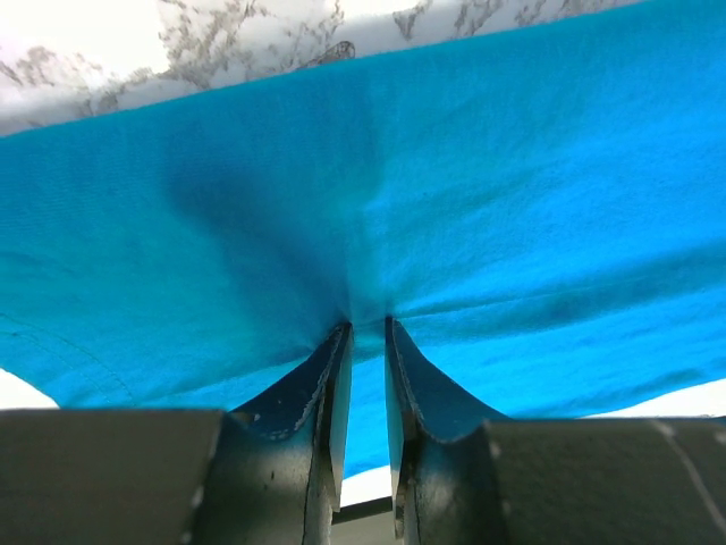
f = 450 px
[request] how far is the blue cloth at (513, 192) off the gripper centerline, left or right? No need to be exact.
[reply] In the left-right direction, the blue cloth at (513, 192) is displaced from the claw by 0.04 m to the right.
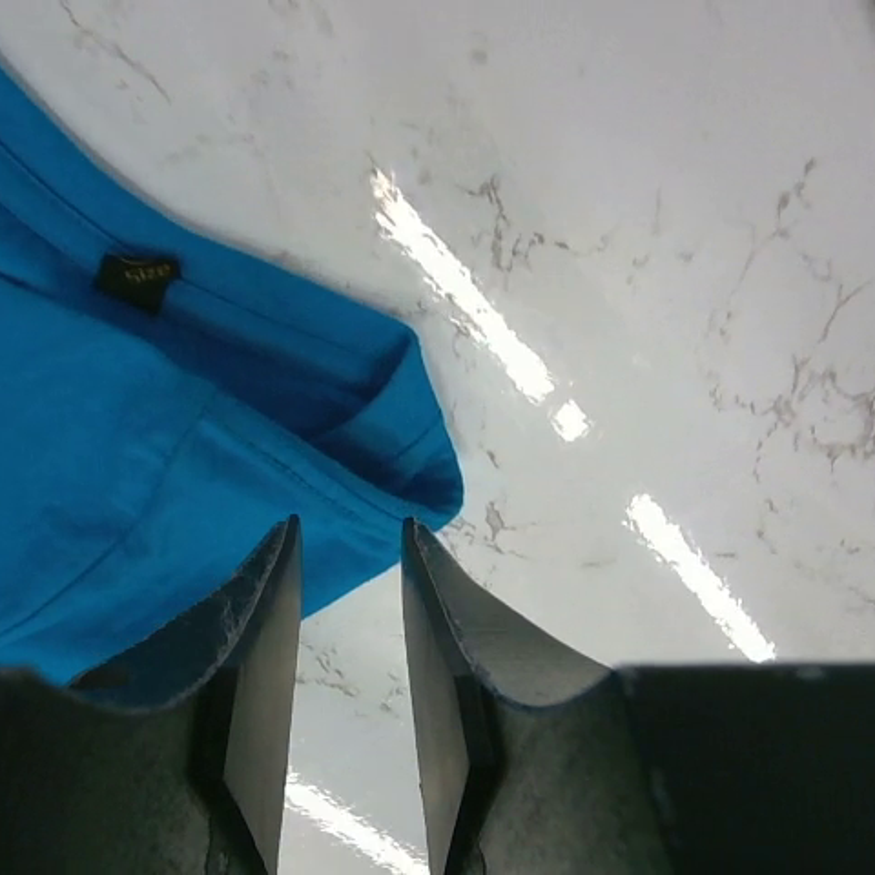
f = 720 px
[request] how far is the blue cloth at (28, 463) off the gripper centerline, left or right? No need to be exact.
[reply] In the left-right direction, the blue cloth at (28, 463) is displaced from the claw by 0.09 m to the left.
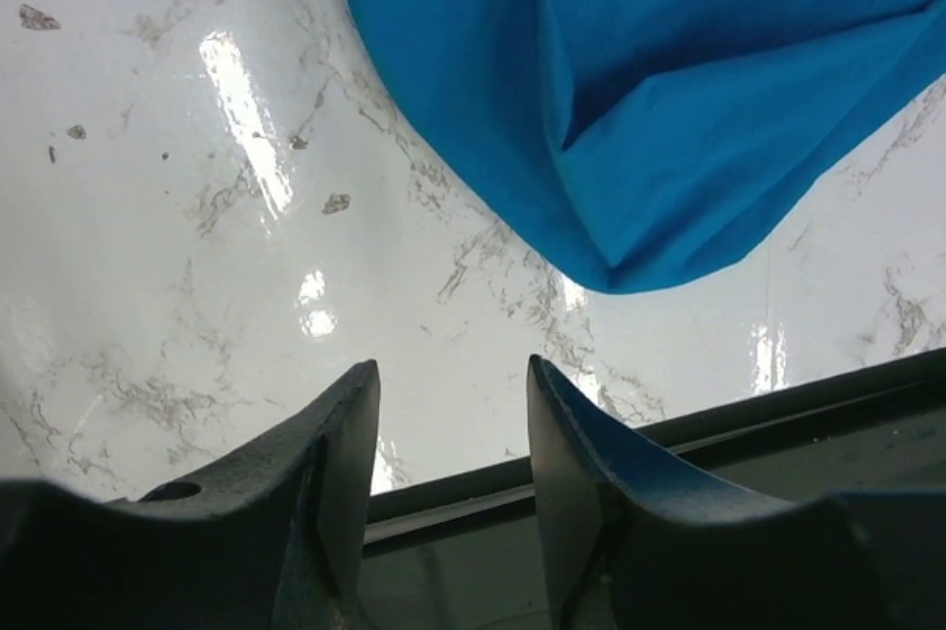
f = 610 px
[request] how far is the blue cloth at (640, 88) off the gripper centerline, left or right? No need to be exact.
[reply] In the left-right direction, the blue cloth at (640, 88) is displaced from the claw by 0.06 m to the right.
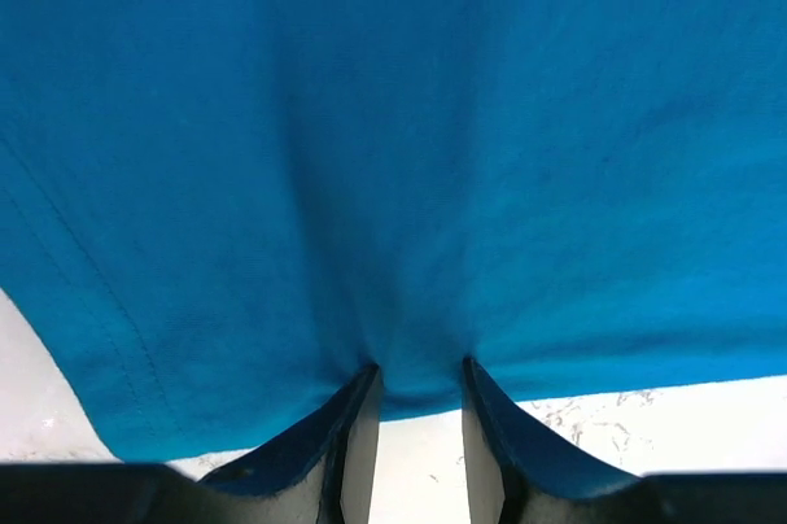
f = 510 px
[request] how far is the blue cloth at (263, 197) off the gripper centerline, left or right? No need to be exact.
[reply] In the left-right direction, the blue cloth at (263, 197) is displaced from the claw by 0.03 m to the left.
